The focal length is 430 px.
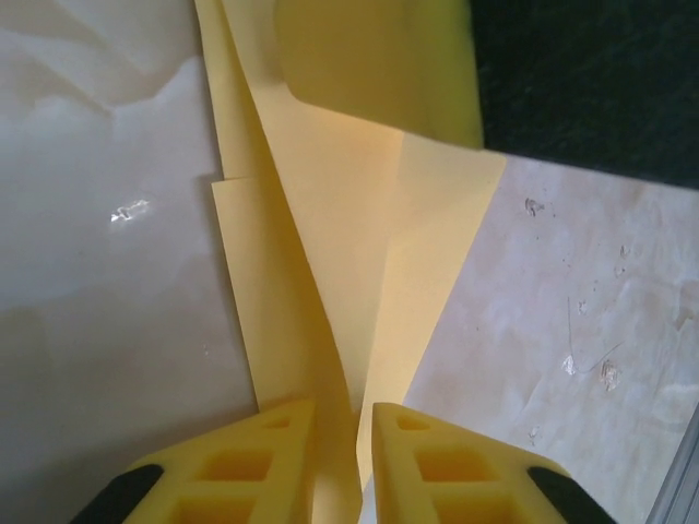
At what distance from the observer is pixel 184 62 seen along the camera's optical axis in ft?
0.25

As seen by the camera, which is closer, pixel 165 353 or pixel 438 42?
pixel 438 42

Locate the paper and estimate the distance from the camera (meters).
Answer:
[329,274], 0.095 meters

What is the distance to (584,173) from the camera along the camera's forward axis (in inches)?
6.77

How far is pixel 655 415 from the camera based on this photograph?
23.1 cm

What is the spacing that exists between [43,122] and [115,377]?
0.04m

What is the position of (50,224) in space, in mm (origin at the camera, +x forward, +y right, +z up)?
(66, -45, 6)

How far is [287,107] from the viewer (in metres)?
0.09

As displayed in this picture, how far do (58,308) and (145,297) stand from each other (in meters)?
0.01

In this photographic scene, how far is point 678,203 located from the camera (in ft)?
0.79

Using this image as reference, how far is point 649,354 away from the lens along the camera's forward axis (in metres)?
0.22

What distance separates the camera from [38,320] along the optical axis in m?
0.07

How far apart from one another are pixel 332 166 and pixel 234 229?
0.086ft

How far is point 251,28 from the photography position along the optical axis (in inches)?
3.20

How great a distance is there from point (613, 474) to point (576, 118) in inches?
8.89

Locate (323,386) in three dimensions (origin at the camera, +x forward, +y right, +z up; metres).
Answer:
(0.095, -0.004, -0.027)

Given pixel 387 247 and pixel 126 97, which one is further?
pixel 387 247

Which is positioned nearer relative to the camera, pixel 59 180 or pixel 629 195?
pixel 59 180
